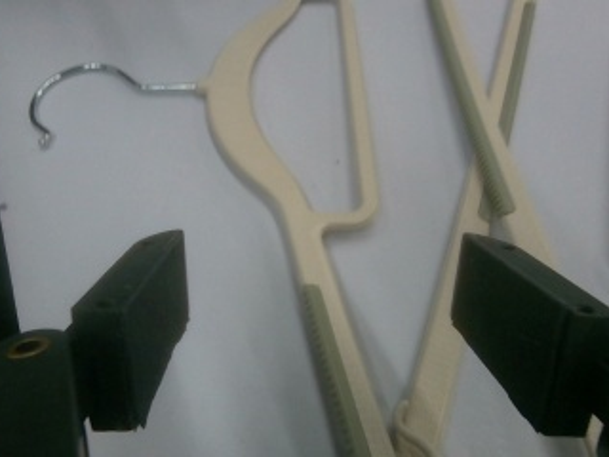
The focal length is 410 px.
Input: depth of the surface at (322, 23)
1) 0.116 metres 2) 0.061 metres 3) 0.220 metres 4) 0.418 metres
Output: 3) 0.220 metres
Input: depth of the surface at (98, 233)
1) 0.330 metres 2) 0.154 metres
Output: 2) 0.154 metres
Input: depth of the surface at (27, 328)
1) 0.277 metres 2) 0.135 metres 3) 0.095 metres 4) 0.194 metres
Output: 2) 0.135 metres
Input: depth of the surface at (94, 322)
1) 0.064 metres 2) 0.121 metres 3) 0.439 metres 4) 0.231 metres
Output: 1) 0.064 metres
Input: depth of the surface at (168, 218)
1) 0.377 metres 2) 0.244 metres 3) 0.103 metres 4) 0.158 metres
Output: 4) 0.158 metres
Input: depth of the surface at (575, 250)
1) 0.094 metres 2) 0.056 metres 3) 0.158 metres 4) 0.034 metres
Output: 3) 0.158 metres
